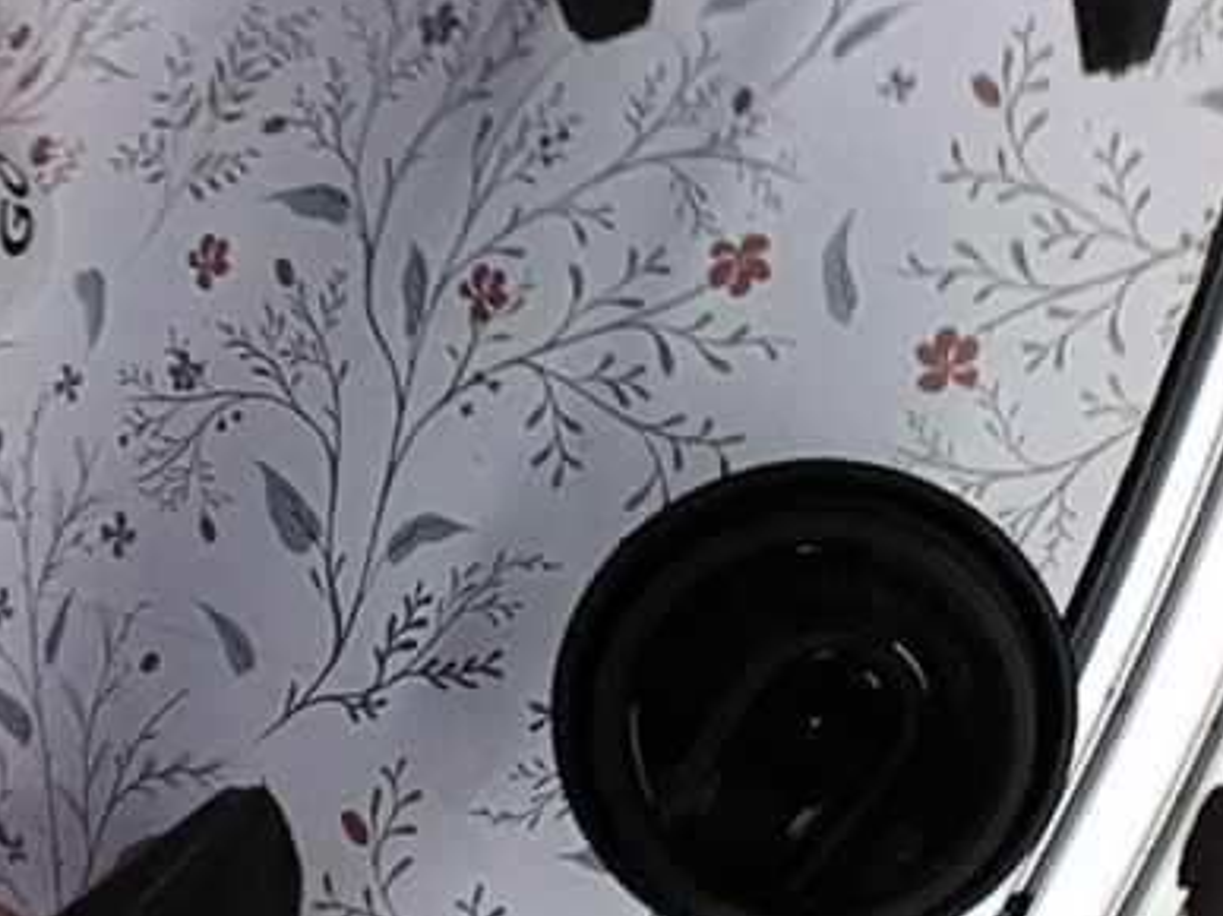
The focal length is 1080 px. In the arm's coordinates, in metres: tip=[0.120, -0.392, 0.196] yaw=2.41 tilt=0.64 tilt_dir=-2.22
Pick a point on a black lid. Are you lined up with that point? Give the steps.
Black lid: at (813, 705)
Where the gripper would land if it went straight down: (769, 737)
Error right in the image ≈ 0.007 m
Error up in the image ≈ 0.005 m
Image right, in the arm's axes = (cos(yaw), sin(yaw)) = (cos(2.41), sin(2.41)) = (-0.744, 0.668)
Image up, in the arm's axes = (-sin(yaw), cos(yaw)) = (-0.668, -0.744)
Move = error right × image right + error up × image up = 0.007 × (-0.744, 0.668) + 0.005 × (-0.668, -0.744) = (-0.009, 0.001) m
Target = tip + move = (0.120, -0.392) + (-0.009, 0.001) = (0.111, -0.391) m
Length of the move = √((-0.009)² + 0.001²) = 0.009 m
Lined up (within 0.02 m)? 0.009 < 0.02, so yes
